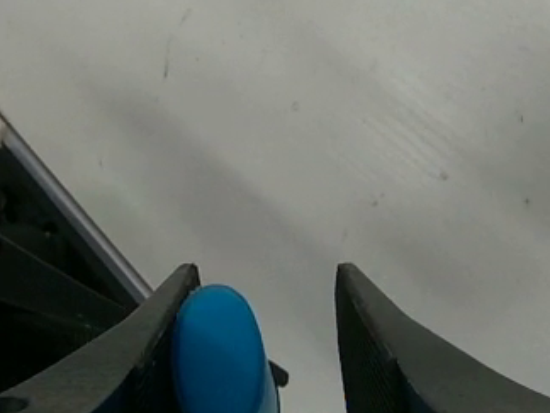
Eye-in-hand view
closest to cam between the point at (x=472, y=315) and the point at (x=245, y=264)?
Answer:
Between the point at (x=245, y=264) and the point at (x=472, y=315), the nearer to the camera turns out to be the point at (x=472, y=315).
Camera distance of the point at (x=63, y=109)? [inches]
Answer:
In this image, the depth of the point at (x=63, y=109) is roughly 17.9 in.
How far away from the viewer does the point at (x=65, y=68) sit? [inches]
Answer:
Along the camera's viewing axis, the point at (x=65, y=68) is 17.7 in out.
